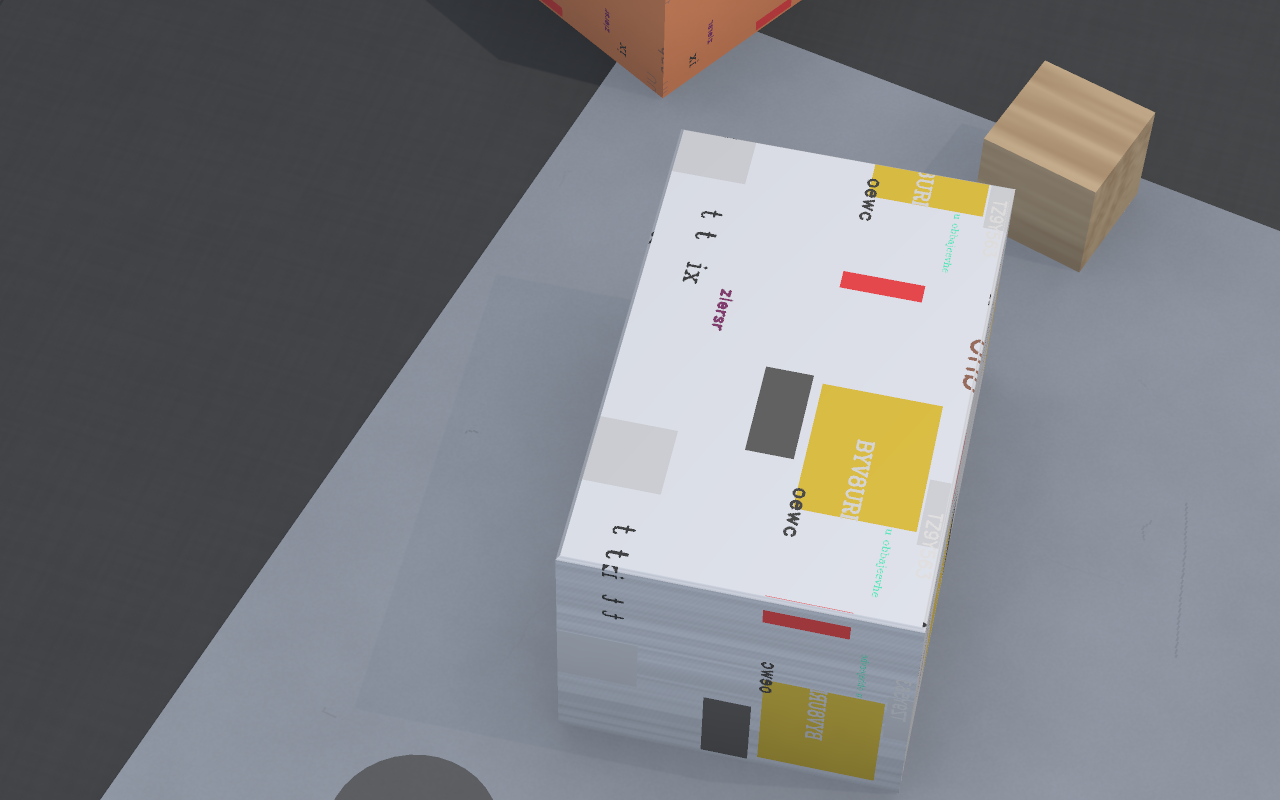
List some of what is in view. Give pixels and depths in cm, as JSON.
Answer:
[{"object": "block", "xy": [1066, 162], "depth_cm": 74.2}]

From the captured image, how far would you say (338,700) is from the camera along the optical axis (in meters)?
0.687

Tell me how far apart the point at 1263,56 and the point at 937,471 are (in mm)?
219

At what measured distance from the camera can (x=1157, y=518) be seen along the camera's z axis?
719 mm

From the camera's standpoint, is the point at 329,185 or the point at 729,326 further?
the point at 329,185

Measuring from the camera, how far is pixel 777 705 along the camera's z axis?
2.151 ft

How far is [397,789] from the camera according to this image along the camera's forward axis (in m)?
0.530

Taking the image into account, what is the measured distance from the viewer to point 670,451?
64.5cm

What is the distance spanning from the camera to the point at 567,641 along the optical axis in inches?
25.76

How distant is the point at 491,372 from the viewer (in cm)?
74.1

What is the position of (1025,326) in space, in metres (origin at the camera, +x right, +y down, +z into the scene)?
(0.095, -0.018, 0.752)

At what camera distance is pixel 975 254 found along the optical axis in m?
0.677

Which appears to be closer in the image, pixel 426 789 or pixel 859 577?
pixel 426 789

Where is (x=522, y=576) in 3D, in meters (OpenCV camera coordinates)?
(-0.027, 0.041, 0.707)

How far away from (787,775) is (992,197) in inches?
5.39

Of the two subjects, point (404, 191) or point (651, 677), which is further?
point (404, 191)

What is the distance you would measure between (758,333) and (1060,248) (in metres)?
0.126

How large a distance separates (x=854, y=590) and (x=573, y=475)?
11.7 centimetres
